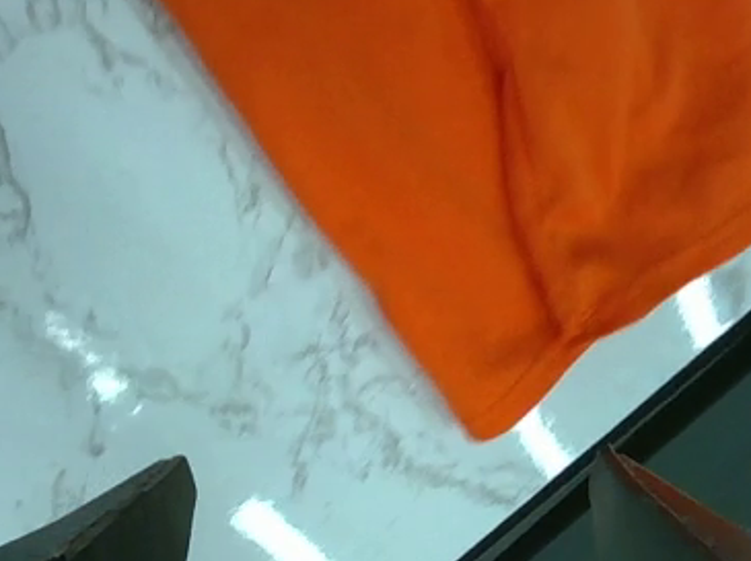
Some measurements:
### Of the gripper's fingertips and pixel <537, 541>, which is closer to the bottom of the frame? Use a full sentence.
Pixel <537, 541> is nearer the bottom of the frame than the gripper's fingertips.

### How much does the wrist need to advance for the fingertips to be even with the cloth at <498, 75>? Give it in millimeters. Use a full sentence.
The remaining forward travel before the fingers are even with the cloth at <498, 75> is 160 mm.

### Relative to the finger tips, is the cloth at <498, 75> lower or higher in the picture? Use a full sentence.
The cloth at <498, 75> is higher in the picture.

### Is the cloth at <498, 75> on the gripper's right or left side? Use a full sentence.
With the gripper as reference, the cloth at <498, 75> sits to the right.

